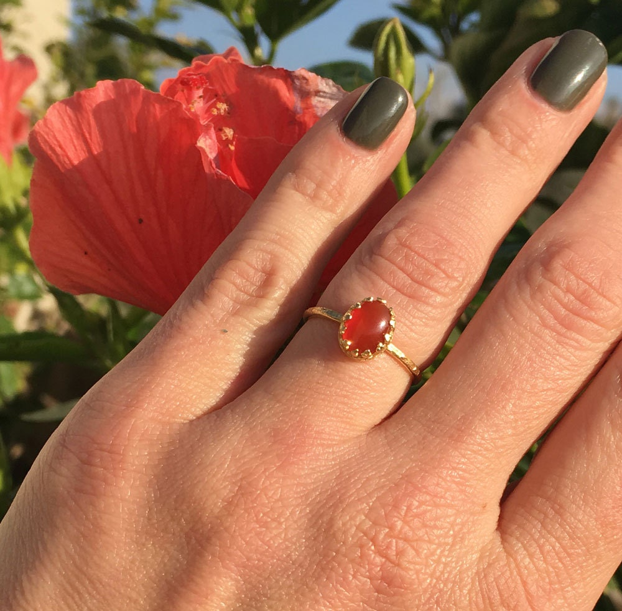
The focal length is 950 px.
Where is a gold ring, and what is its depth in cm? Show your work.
Pixel: (367, 331)
Edges: (316, 306), (420, 372)
Size in pixels = sqrt((420 - 316)^2 + (372 - 306)^2) = 123 px
Real size: about 1.9 cm
Distance from the camera = focal length * real size / size in pixels = 950 * 1.9 / 123 = 14.7 cm
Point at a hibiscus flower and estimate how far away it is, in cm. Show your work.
Pixel: (163, 172)
Edges: (32, 250), (330, 80)
Size in pixels = sqrt((330 - 32)^2 + (250 - 80)^2) = 343 px
Real size: about 5.5 cm
Distance from the camera = focal length * real size / size in pixels = 950 * 5.5 / 343 = 15.2 cm
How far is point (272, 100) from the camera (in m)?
0.153
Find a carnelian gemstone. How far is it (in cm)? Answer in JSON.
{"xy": [367, 326], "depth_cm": 14.9}
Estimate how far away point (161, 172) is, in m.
0.149
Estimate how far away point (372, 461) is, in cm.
14.7
